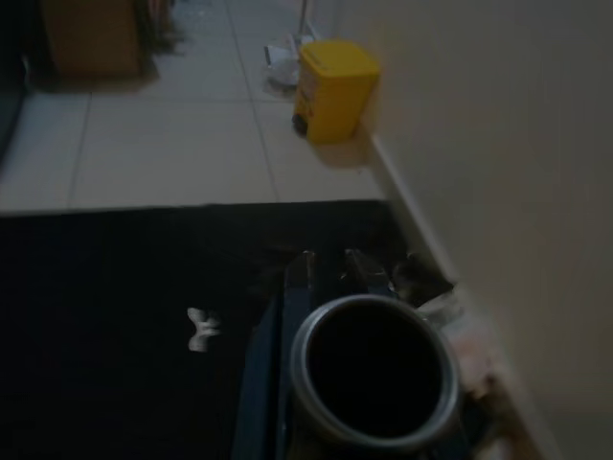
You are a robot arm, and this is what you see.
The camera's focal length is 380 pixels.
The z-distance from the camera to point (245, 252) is 98.8 cm.
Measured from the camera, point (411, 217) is 107.6 cm away.
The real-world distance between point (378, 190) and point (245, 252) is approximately 49.5 cm.
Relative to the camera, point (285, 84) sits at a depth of 148.6 cm.
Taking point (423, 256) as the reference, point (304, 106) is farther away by 26.4 cm.
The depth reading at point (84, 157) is 111.0 cm.
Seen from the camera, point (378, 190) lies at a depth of 123.4 cm.
